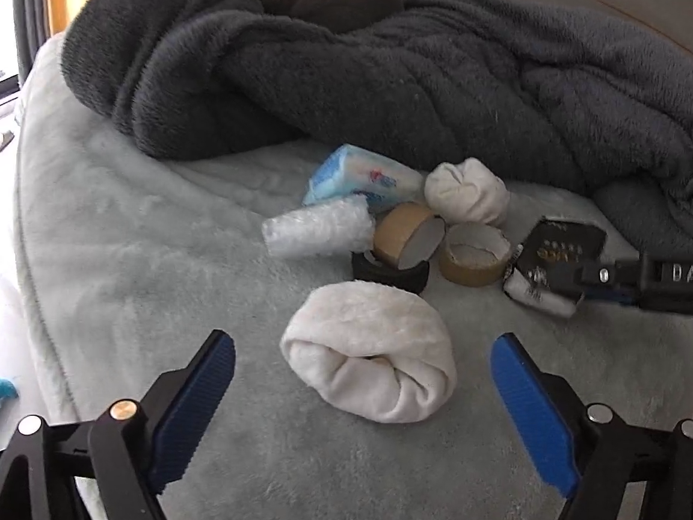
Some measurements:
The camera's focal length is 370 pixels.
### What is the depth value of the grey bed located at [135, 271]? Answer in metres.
0.189 metres

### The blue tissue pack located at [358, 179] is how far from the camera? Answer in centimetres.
21.1 centimetres

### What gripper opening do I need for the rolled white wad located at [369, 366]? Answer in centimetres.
7.5 centimetres

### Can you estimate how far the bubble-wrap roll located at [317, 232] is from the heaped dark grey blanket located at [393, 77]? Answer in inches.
7.4 inches

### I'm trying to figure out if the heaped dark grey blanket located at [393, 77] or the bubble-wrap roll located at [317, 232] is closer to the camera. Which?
the bubble-wrap roll

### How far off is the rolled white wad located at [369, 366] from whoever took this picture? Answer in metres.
0.144 metres

